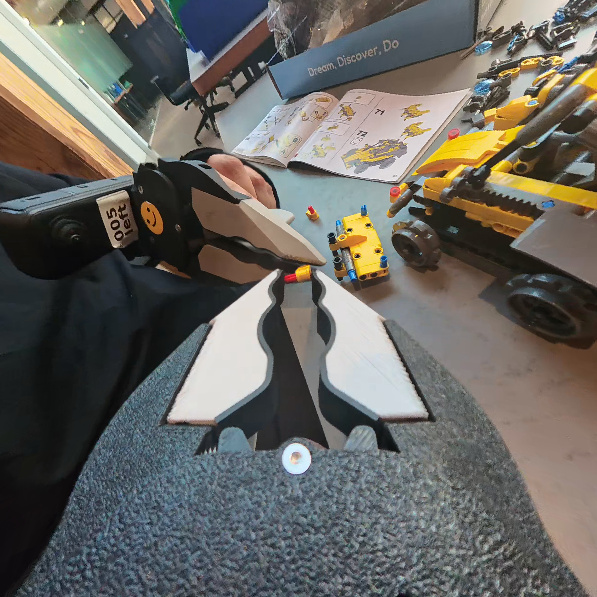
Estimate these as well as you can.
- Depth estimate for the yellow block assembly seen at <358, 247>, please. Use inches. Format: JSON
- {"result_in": 8.0}
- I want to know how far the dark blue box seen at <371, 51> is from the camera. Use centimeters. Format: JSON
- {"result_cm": 33.7}
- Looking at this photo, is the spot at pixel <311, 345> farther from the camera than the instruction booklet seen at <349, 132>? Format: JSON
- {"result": false}
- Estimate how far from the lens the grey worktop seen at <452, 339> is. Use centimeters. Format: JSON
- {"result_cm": 15.7}
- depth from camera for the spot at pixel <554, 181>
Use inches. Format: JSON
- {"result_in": 5.0}
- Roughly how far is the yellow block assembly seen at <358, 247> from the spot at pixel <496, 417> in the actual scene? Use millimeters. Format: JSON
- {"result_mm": 137}
